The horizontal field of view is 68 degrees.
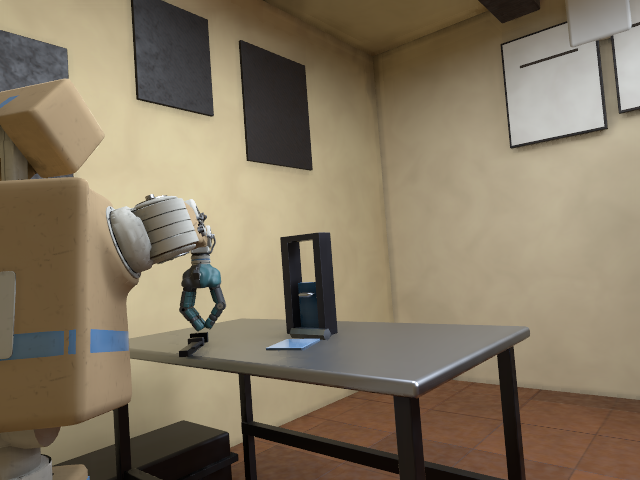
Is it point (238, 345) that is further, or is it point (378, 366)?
point (238, 345)

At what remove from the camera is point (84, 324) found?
2.157 ft

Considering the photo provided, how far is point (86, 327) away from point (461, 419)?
2.529 meters

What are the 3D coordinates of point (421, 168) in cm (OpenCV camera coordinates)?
(79.5, -56.0, 374.5)

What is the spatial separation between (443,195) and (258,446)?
7.217ft

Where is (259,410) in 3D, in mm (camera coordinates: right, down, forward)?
(-347, 978, 2741)

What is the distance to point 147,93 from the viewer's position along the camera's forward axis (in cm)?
234.3

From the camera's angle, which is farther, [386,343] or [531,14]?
[531,14]

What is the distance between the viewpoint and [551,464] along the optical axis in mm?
2089

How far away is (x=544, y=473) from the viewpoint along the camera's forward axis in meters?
2.011

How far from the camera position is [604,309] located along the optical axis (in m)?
2.954

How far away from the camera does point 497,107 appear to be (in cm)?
336.1

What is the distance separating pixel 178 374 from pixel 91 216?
72.29 inches

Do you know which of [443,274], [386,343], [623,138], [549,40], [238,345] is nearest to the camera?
[386,343]

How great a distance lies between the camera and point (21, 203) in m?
0.678

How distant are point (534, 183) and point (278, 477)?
2421 millimetres

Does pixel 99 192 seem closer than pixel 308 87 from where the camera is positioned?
Yes

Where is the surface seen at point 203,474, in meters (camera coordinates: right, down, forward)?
(-0.472, 0.951, 1.938)

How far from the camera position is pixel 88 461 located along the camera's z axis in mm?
1856

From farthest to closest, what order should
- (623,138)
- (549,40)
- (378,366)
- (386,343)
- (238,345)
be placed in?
(549,40)
(623,138)
(238,345)
(386,343)
(378,366)

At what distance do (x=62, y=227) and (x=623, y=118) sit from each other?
10.465 feet

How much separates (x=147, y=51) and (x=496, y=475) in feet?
8.300

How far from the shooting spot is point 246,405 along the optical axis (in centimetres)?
212.6
